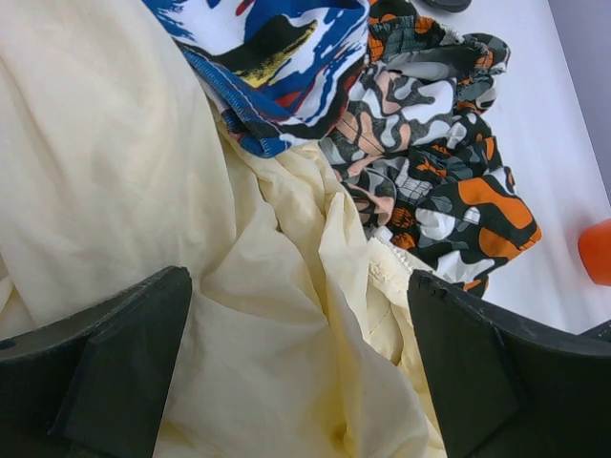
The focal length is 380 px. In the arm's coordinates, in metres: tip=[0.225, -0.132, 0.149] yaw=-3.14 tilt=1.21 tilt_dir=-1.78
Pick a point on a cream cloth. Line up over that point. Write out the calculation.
Cream cloth: at (144, 191)
Going straight down, the gripper lands at: (206, 302)
Gap right in the image ≈ -0.060 m
Gap up in the image ≈ 0.023 m
Image right, in the arm's axes = (cos(yaw), sin(yaw)) = (cos(-3.14), sin(-3.14)) = (-1.000, -0.002)
Image up, in the arm's axes = (-sin(yaw), cos(yaw)) = (0.002, -1.000)
Move = gap right × image right + gap up × image up = -0.060 × (-1.000, -0.002) + 0.023 × (0.002, -1.000) = (0.060, -0.023) m
New position = tip + move = (0.225, -0.132) + (0.060, -0.023) = (0.285, -0.155) m
Distance to move = √(0.060² + (-0.023)²) = 0.064 m
Lined up to begin with (within 0.02 m)? 0.064 ≥ 0.02, so no
